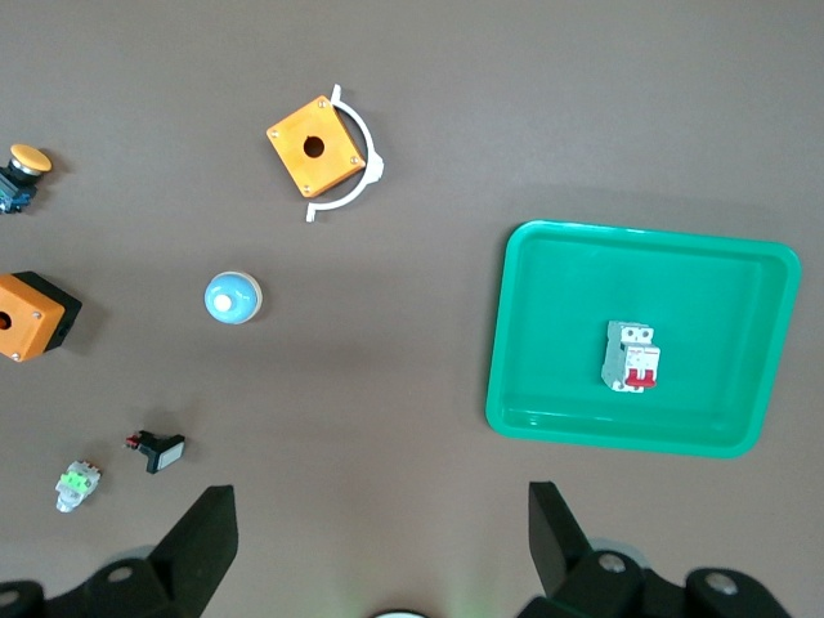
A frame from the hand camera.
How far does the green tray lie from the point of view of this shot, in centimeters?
59.1 centimeters
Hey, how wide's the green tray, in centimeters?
32.7 centimeters
